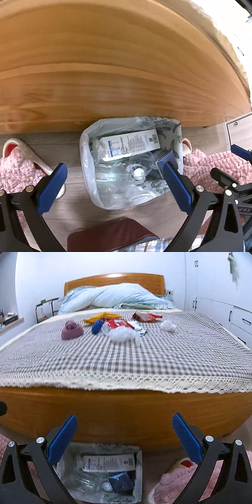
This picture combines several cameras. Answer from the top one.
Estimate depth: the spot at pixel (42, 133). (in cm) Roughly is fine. I'd estimate 34 centimeters.
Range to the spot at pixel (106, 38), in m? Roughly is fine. The spot at pixel (106, 38) sits about 0.08 meters away.
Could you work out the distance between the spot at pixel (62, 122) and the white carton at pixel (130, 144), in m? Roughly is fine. Just about 0.20 meters.
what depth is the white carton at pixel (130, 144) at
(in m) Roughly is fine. That's 0.35 meters.
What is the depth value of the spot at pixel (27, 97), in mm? Around 120 millimeters.
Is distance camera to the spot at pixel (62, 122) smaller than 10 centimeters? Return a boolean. false
